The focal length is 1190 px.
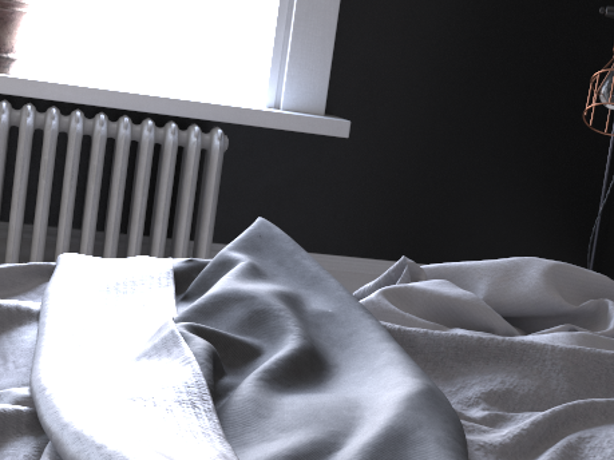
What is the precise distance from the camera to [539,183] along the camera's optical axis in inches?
203

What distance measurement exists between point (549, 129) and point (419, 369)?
12.1 feet

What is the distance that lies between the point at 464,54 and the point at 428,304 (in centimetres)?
302

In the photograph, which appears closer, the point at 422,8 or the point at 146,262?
the point at 146,262

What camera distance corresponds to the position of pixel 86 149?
4746 millimetres

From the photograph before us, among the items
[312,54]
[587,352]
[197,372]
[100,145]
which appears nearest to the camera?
[197,372]

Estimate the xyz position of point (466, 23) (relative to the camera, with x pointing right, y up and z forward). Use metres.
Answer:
(0.67, 0.87, 4.96)

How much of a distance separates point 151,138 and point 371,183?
1.04 m

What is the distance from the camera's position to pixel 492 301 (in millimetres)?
2207

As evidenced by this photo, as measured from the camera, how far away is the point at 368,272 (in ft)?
16.5

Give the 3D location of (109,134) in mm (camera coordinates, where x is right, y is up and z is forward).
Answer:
(-736, 357, 4461)

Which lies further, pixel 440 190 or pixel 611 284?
pixel 440 190

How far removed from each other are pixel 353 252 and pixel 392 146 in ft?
1.57

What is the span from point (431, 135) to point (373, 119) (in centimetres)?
26

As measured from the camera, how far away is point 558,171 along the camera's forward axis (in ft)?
16.9

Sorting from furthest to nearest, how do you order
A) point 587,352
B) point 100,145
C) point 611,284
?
point 100,145
point 611,284
point 587,352

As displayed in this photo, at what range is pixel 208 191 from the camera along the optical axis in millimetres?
4490

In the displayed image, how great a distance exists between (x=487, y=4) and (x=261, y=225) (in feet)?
9.90

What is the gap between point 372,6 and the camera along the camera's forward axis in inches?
192

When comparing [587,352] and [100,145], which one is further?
[100,145]

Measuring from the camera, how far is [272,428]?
1378 millimetres

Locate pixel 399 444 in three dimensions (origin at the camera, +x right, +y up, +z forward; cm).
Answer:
(10, -23, 130)

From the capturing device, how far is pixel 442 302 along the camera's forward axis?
2.12 meters
